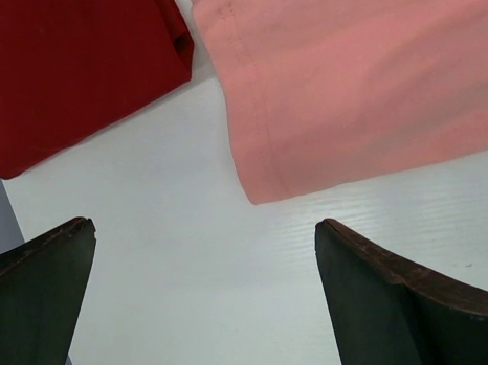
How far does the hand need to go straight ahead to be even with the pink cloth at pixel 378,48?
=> About 110 millimetres
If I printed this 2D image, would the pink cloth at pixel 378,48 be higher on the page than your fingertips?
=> Yes
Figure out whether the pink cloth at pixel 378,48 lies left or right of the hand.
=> Right
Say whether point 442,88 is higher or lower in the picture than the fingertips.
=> Higher
